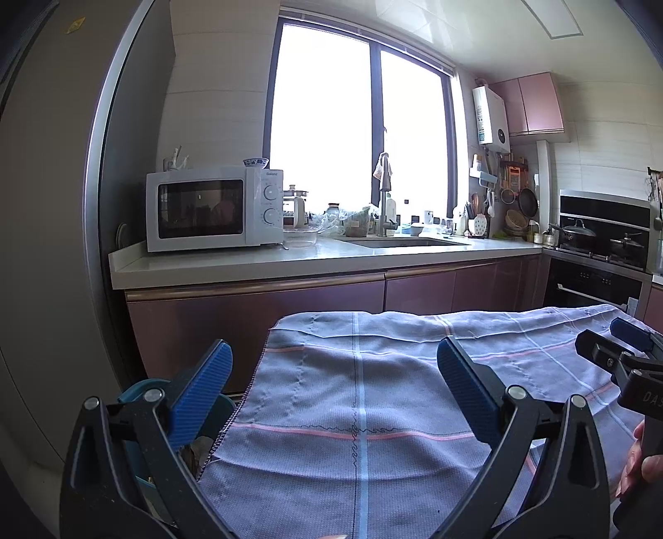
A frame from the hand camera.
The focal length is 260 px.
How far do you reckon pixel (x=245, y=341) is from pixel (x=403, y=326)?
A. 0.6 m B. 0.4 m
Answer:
B
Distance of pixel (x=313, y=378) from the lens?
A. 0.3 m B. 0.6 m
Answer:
A
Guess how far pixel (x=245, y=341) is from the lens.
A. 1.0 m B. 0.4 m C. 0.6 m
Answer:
C
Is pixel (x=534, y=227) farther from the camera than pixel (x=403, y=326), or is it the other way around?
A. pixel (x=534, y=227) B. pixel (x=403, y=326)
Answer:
A
